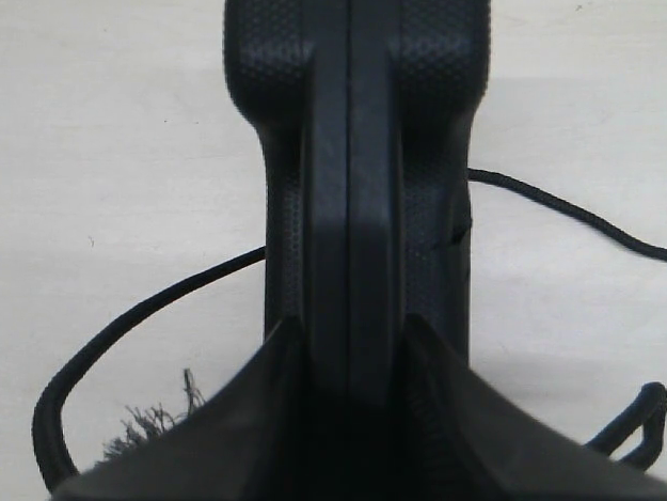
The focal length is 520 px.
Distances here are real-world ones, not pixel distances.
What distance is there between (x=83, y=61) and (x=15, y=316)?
173 millimetres

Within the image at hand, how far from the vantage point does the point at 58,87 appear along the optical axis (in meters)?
0.35

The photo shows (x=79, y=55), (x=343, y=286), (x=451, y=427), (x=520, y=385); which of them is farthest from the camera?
(x=79, y=55)

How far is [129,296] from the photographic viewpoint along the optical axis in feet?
1.10

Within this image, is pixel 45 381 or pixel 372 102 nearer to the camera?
pixel 372 102

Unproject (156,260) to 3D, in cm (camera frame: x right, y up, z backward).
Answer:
(-11.2, -0.6, -33.5)

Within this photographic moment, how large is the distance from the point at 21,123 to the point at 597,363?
39.1cm

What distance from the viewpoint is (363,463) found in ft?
0.35

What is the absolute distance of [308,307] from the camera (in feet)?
0.34

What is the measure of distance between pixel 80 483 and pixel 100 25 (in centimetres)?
36.8

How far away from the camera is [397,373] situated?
10.5cm

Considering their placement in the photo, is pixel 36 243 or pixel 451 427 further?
pixel 36 243

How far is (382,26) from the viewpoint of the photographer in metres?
0.11

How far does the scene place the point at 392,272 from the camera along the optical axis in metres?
0.10

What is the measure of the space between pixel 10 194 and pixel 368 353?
0.34 meters

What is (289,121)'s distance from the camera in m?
0.12

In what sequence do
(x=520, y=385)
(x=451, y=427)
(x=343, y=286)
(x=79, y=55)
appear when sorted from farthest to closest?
(x=79, y=55)
(x=520, y=385)
(x=343, y=286)
(x=451, y=427)

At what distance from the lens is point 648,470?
0.30 meters

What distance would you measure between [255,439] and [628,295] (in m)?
0.29

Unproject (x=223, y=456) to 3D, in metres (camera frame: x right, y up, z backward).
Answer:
(-0.013, -0.024, -0.063)

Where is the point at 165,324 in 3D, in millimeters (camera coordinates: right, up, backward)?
(-105, -46, -331)
